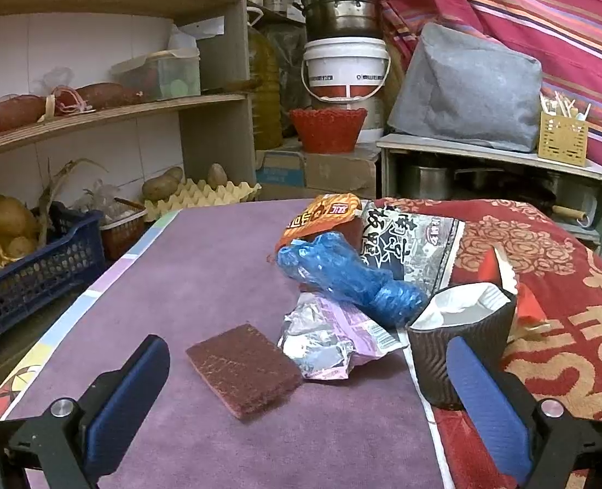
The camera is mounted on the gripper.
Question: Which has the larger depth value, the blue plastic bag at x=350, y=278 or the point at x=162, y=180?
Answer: The point at x=162, y=180

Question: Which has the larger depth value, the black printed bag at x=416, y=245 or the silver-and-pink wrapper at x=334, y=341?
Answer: The black printed bag

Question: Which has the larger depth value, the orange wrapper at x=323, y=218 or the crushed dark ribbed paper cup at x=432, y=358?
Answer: The orange wrapper

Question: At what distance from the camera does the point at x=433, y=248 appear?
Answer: 30.5 centimeters

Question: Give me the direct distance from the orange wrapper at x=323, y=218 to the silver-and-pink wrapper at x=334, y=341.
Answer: 13.8 centimeters

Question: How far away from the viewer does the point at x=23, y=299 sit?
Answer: 38.6 centimeters

